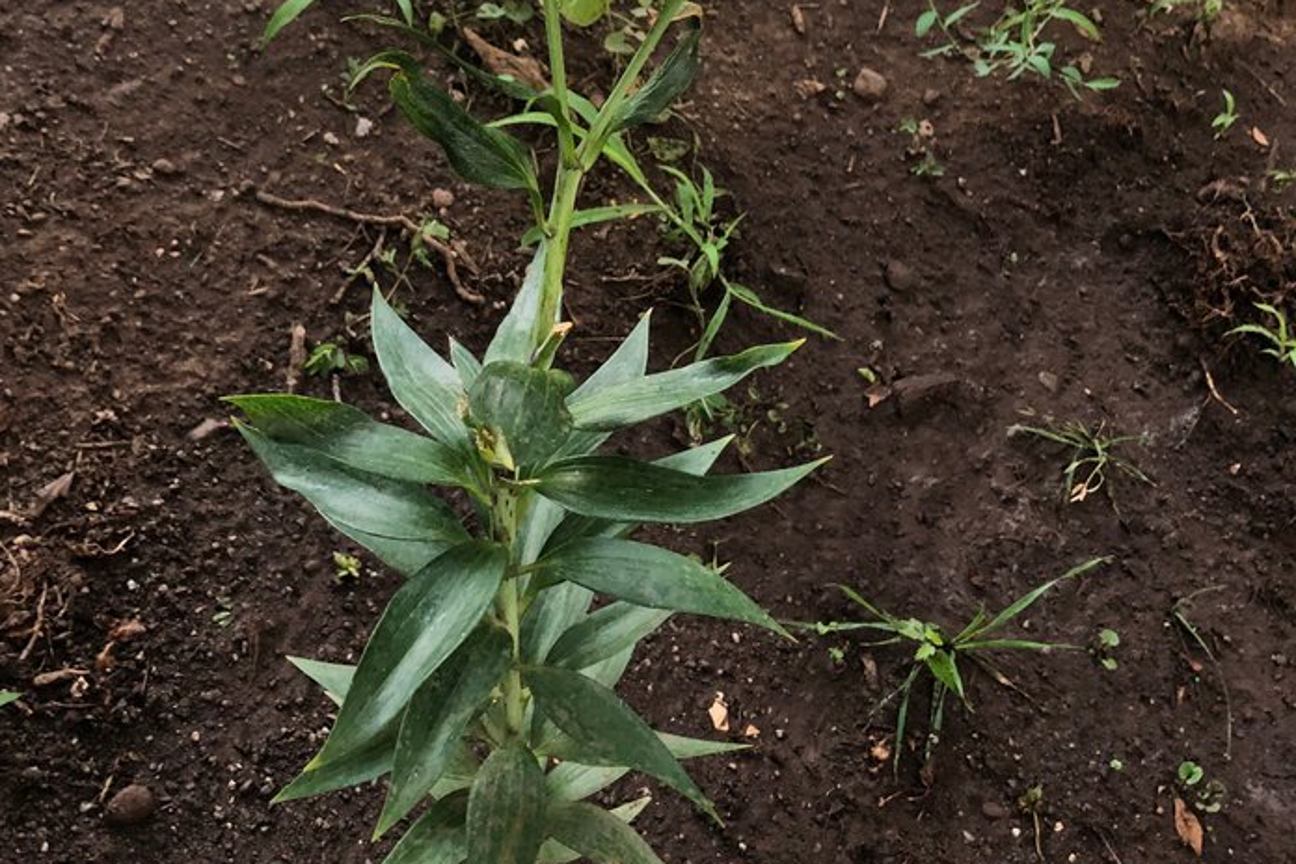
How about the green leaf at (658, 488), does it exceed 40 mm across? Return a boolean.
False
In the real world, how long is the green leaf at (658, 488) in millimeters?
100 mm.
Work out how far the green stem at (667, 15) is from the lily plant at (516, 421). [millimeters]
151 mm.
